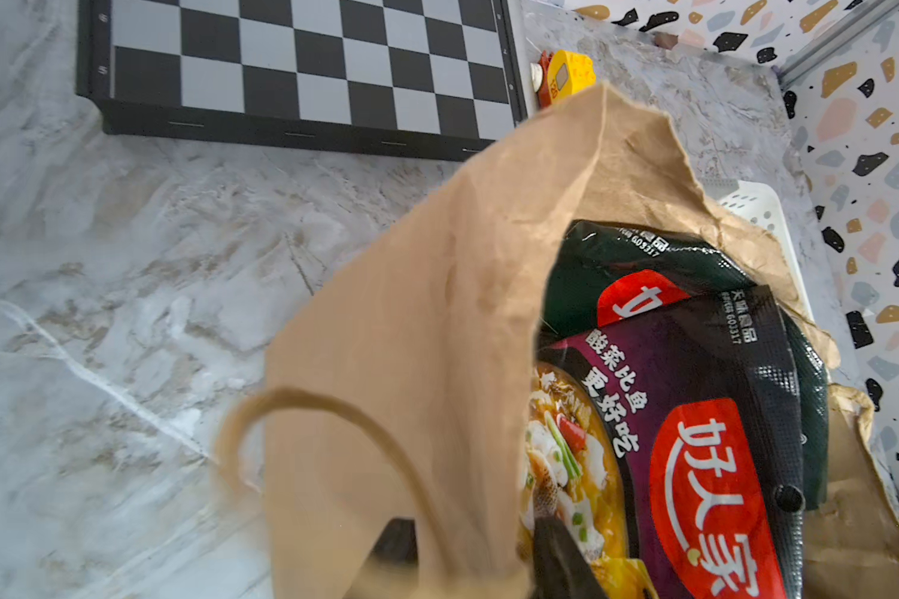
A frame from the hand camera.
I need the distance from the fingertips to the black-and-red packet at x=720, y=496. I need it in millimeters. Format: JSON
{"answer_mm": 124}

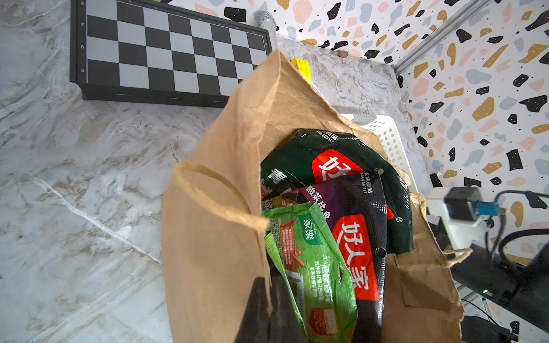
I need the distance from the fingertips to the red logo at x=331, y=165. I need it in millimeters. Format: JSON
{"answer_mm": 149}

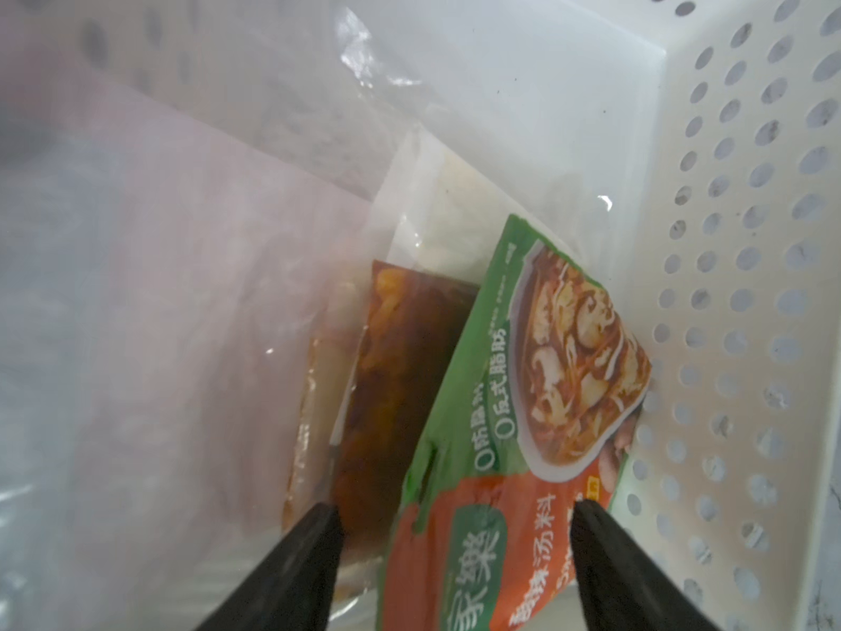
I need the distance from the fingertips to the green-orange packet at x=533, y=412. I need it in millimeters. Format: JSON
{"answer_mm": 36}

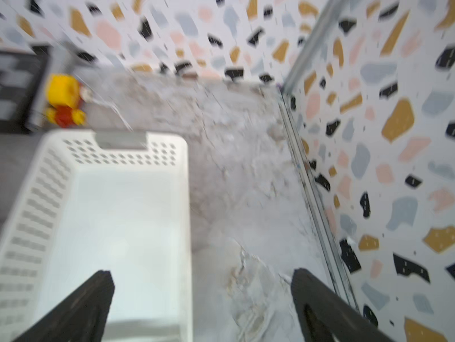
I need the distance from the fingertips to the yellow toy at x=63, y=95. I need it in millimeters. Format: JSON
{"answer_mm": 402}

